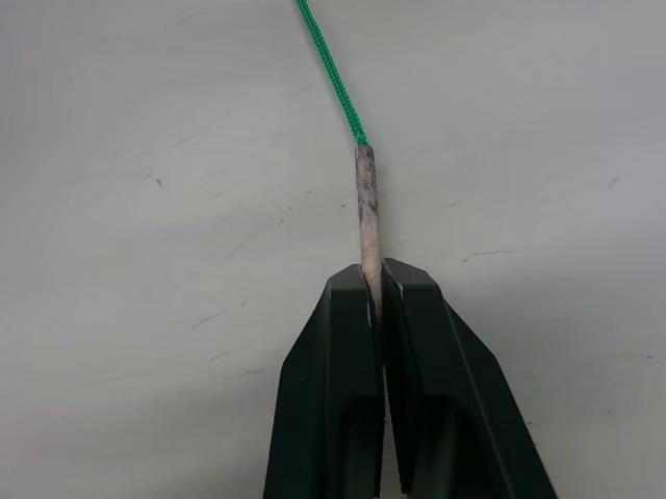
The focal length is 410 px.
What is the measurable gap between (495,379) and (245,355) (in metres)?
0.062

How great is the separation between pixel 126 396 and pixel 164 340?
0.016m

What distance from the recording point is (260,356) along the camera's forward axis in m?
0.103

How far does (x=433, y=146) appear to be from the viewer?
0.118m

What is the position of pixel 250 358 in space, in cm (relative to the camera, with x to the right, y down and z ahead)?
(-2.1, 2.8, 10.3)

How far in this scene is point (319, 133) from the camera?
120mm

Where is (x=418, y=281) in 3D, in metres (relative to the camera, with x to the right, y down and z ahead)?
(0.016, 0.007, 0.078)

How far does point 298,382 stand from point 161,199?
77 mm

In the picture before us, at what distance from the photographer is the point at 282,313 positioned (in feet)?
0.348

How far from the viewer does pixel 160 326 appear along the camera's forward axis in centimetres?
10.6

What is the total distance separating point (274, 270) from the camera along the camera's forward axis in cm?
11.0

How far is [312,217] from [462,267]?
4.2cm

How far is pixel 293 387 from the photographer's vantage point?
65 mm

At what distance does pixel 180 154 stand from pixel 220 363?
0.205ft

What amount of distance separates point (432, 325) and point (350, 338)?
1.4 centimetres

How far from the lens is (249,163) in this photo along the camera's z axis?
11.9 centimetres

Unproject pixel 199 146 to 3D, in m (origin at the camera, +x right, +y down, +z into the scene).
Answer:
(-0.040, -0.030, 0.122)

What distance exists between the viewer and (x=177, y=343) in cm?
10.5
